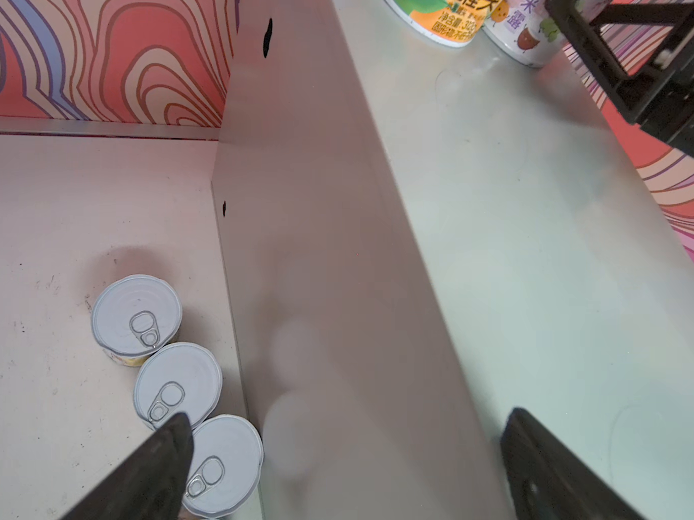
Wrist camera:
> Must the jaws be moved left so they line up with the pink-labelled can at (522, 29)? (yes/no)
No.
> Give the along-axis distance from the fingertip plane to the pink-labelled can at (522, 29). [millimetres] Leave out the unit.
171
